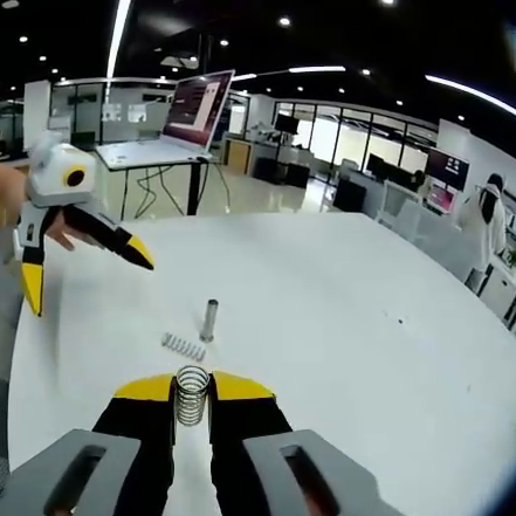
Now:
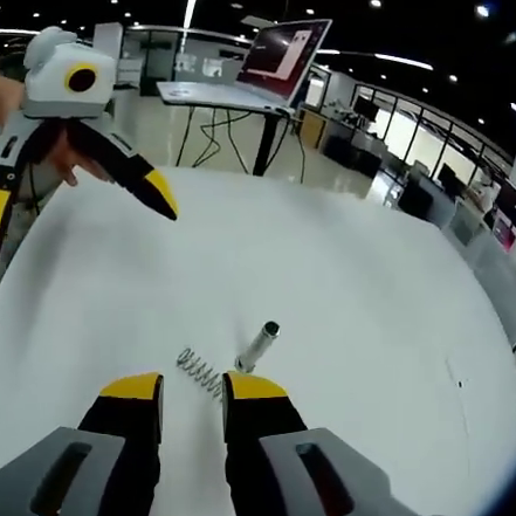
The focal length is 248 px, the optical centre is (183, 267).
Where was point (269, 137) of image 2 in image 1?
[196, 179]
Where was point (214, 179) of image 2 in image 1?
[157, 225]
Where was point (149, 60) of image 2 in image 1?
[77, 114]
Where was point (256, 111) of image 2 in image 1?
[182, 163]
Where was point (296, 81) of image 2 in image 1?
[211, 129]
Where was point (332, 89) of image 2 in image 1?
[253, 112]
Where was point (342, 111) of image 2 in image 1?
[265, 132]
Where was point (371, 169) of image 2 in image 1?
[301, 179]
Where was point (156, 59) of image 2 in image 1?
[83, 112]
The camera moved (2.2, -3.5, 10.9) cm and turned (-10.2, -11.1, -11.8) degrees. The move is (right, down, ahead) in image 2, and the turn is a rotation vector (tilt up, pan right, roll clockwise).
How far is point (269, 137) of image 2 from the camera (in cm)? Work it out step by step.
Match in image 1: (196, 179)
Lens distortion: too large to triangulate
Depth by eye ~ 63.3 cm
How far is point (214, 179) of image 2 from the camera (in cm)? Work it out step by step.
Match in image 1: (157, 225)
Lens distortion: small
With the camera's turn undone = (157, 225) rotated by (10.2, 11.1, 11.8) degrees = (219, 178)
Shift in x = 219 - 214 = 5 px, too small to triangulate
Depth by eye ~ 42.8 cm
